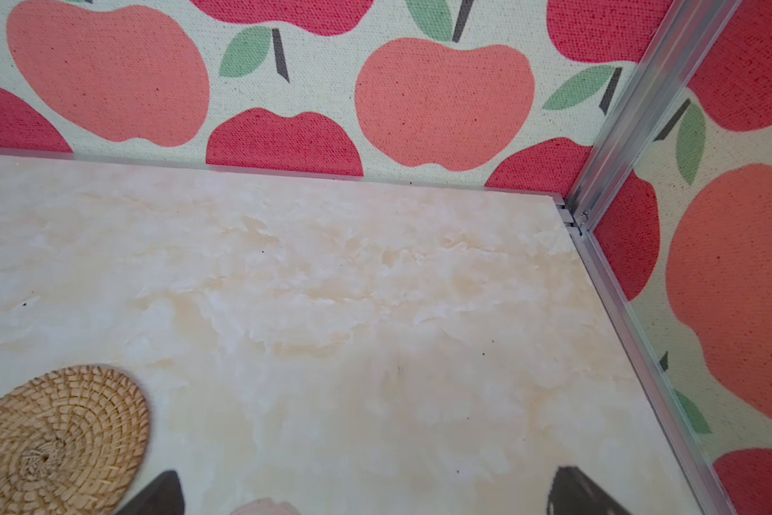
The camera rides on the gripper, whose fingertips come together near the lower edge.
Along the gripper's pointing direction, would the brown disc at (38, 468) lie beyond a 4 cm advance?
yep
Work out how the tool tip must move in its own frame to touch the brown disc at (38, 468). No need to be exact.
left by 7 in; down by 4 in; forward by 3 in
